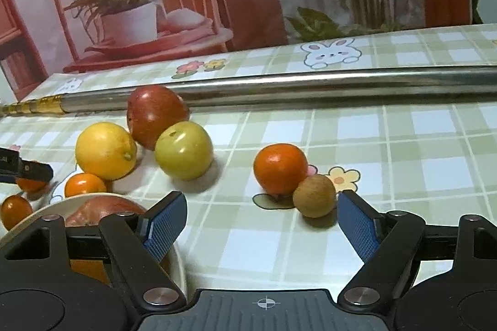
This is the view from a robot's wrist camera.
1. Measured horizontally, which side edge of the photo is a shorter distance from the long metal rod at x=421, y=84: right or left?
right
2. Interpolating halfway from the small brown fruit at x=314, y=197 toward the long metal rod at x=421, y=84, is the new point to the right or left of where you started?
right
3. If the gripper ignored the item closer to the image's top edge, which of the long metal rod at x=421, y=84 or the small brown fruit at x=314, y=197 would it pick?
the small brown fruit
